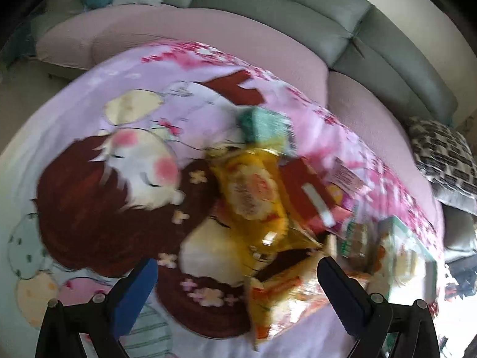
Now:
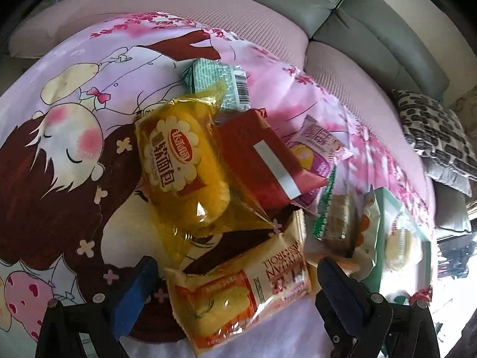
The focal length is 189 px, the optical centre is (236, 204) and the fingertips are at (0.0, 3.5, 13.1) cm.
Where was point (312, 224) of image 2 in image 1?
[340, 246]
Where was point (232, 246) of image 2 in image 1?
[281, 262]
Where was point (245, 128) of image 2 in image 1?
[297, 173]
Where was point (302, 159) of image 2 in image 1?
[335, 197]
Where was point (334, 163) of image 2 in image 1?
[356, 199]
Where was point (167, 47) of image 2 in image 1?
[221, 87]
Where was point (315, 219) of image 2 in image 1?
[342, 242]
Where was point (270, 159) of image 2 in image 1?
[314, 197]
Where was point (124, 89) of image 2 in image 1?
[194, 125]
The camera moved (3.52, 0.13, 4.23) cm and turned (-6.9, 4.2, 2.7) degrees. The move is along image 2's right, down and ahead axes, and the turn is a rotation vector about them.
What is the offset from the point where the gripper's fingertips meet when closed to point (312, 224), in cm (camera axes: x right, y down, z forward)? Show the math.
Match in image 1: (340, 246)
Lens distortion: too large to triangulate
Depth by eye: about 13.2 cm
Right of the camera: about 5.6 cm
Down from the camera: about 1.5 cm
Offset = (right, down, depth) - fingertips = (5.6, 1.5, 13.2) - (0.0, 3.5, 13.1) = (5.6, -2.0, 0.1) cm
Between the fingers? no
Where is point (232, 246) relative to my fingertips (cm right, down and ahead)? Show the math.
Match in image 1: (281, 262)
Lens distortion: too large to triangulate
Depth by eye: about 12.9 cm
Right of the camera = (x - centre x) * depth / focal length = (232 - 236) * 12.9 / 189 = -0.3 cm
Down from the camera = (y - centre y) * depth / focal length = (246 - 204) * 12.9 / 189 = 2.9 cm
Offset = (right, down, depth) - fingertips = (-0.3, 2.9, 12.9) - (0.0, 3.5, 13.1) = (-0.3, -0.6, -0.2) cm
Between the fingers? yes
